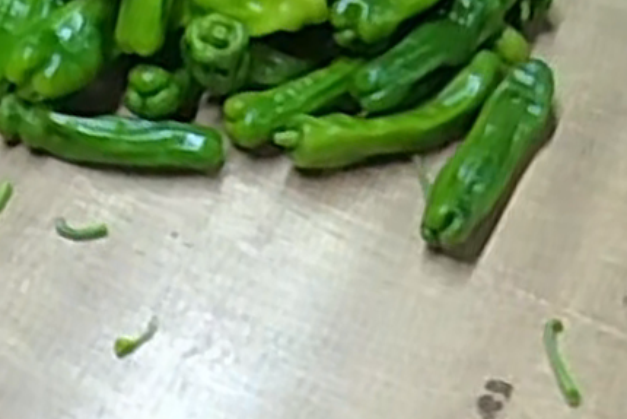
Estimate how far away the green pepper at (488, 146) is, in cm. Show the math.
Edge pixels: (547, 66), (434, 252)
Real span: about 13.5 cm
Span in pixels = sqrt((547 - 434)^2 + (252 - 66)^2) = 218 px
Focal length: about 1110 px
Depth = focal length * real span / span in pixels = 1110 * 13.5 / 218 = 68.7 cm
